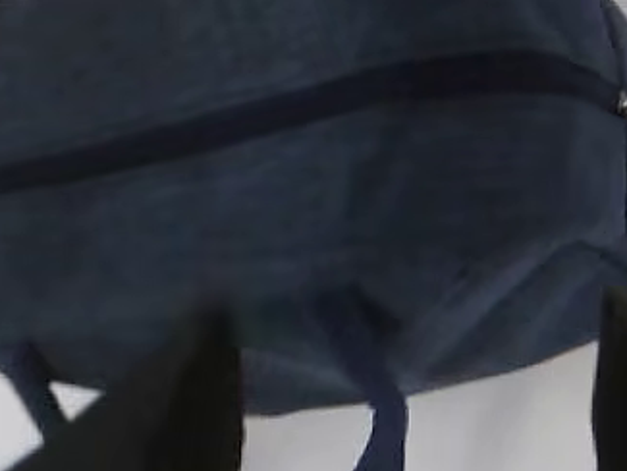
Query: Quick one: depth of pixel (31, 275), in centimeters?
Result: ~29.2 centimeters
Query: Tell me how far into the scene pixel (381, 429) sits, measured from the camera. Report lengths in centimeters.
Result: ~27.4 centimeters
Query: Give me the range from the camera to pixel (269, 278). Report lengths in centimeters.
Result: ~25.1 centimeters
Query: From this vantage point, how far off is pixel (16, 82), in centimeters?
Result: ~30.0 centimeters
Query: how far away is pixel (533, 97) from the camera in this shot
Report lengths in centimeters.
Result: ~24.6 centimeters
